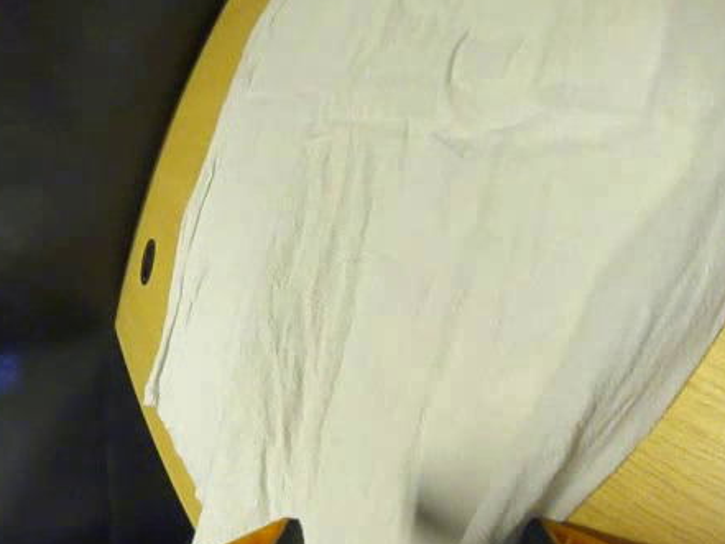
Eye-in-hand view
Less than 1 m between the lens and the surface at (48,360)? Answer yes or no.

Yes

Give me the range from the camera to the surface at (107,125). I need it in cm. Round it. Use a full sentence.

The surface at (107,125) appears at a camera distance of 55 cm.

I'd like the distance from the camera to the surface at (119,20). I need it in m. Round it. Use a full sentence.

Along the camera's viewing axis, the surface at (119,20) is 0.51 m out.

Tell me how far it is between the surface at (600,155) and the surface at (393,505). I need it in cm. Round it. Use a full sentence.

The actual distance between the surface at (600,155) and the surface at (393,505) is close to 14 cm.

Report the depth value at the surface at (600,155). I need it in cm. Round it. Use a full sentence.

The camera is separated from the surface at (600,155) by 13 cm.

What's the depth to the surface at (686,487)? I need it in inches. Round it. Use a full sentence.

The surface at (686,487) sits 4 in from the camera.

